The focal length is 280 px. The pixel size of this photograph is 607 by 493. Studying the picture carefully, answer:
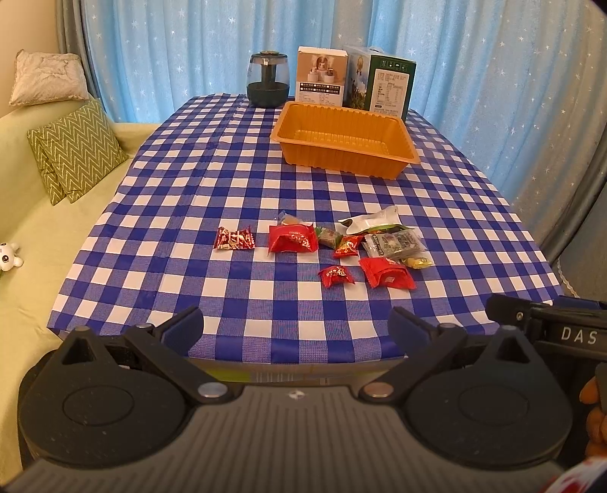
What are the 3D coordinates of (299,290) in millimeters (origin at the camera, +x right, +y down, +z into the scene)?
(5, 60, 329)

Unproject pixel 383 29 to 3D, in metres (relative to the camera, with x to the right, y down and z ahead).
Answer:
(0.316, -0.756, 0.775)

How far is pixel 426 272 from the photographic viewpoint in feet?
1.169

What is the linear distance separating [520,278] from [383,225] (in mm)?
257

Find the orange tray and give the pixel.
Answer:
(343,138)

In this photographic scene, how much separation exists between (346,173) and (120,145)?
1211mm

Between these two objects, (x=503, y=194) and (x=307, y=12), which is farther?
(x=503, y=194)

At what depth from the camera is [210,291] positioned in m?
0.319

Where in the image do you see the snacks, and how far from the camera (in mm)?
[328,237], 374 mm

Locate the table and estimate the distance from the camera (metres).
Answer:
(159, 212), 0.412 metres

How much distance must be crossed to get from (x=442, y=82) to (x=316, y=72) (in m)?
0.550

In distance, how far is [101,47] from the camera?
2.976 ft

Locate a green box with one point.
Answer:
(387, 83)

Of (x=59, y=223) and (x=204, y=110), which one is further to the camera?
(x=59, y=223)

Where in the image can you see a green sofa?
(34, 235)

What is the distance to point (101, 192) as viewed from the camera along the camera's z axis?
979 mm

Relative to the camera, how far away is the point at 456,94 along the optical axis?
825 mm

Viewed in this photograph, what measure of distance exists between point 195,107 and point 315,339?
78.0 centimetres

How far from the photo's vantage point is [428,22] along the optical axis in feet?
2.138

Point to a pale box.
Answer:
(323, 74)

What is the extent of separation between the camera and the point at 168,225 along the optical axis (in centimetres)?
39.3

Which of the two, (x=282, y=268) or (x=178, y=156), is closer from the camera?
(x=282, y=268)

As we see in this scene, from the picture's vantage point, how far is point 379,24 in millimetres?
767
